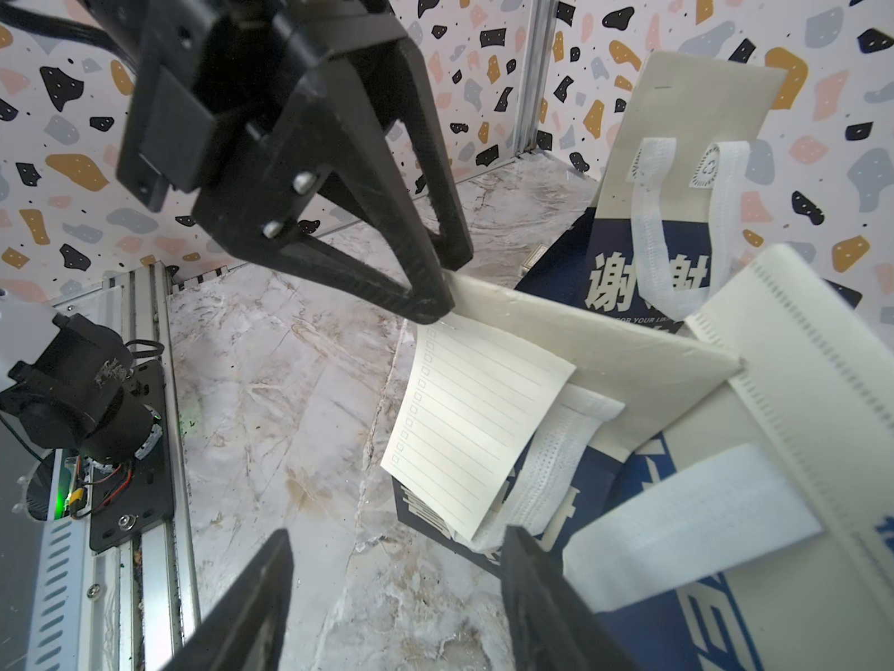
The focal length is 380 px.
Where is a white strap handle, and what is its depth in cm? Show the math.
Pixel: (556, 459)
Edges: (521, 458), (567, 492)
Apparent size = √((567 − 521)² + (492 − 458)²) = 57 px
True size ≈ 2.9 cm
Depth = focal length × true size ÷ apparent size = 380 × 2.9 ÷ 57 = 19.3 cm
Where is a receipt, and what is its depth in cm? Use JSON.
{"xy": [475, 424], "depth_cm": 20.3}
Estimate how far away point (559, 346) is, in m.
0.15
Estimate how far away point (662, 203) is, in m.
0.28
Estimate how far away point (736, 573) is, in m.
0.13
